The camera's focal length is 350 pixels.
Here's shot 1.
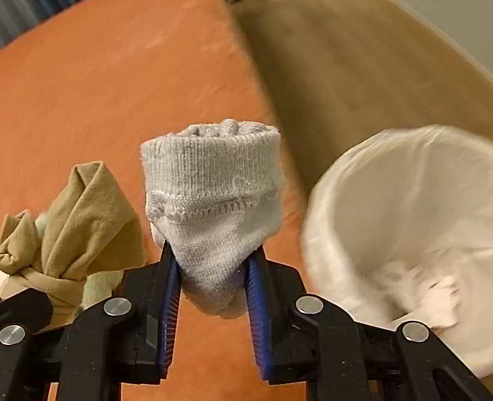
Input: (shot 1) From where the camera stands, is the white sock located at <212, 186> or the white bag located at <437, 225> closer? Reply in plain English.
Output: The white sock is closer to the camera.
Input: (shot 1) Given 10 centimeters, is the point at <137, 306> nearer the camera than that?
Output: yep
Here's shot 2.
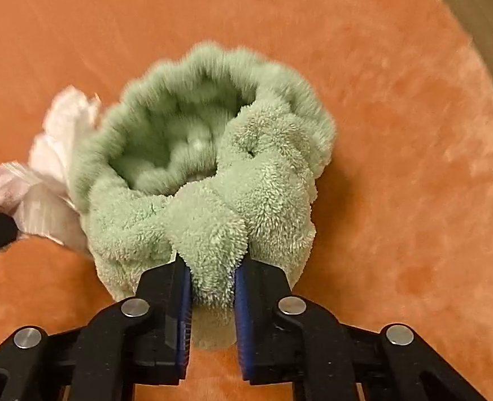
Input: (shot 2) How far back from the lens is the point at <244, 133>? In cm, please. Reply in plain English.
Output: 14.5 centimeters.
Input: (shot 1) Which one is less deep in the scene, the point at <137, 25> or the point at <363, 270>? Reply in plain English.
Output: The closer one is the point at <363, 270>.
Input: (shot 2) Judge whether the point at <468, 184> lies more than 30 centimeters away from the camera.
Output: nope
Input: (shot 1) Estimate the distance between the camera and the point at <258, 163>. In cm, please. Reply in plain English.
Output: Around 10.2 centimeters.
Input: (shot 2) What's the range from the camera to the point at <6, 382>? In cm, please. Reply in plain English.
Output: Estimated at 5.7 centimeters.
